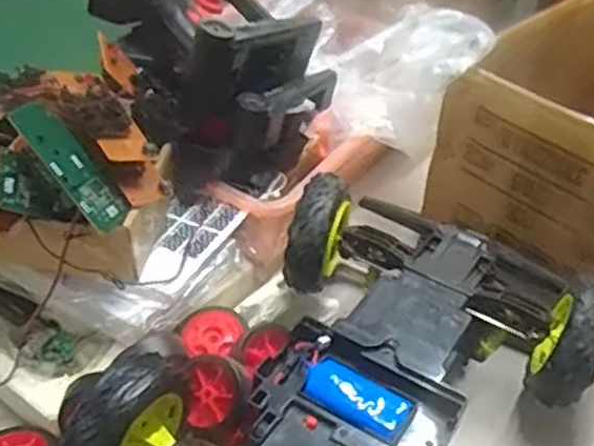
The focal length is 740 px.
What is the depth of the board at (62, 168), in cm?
51.1
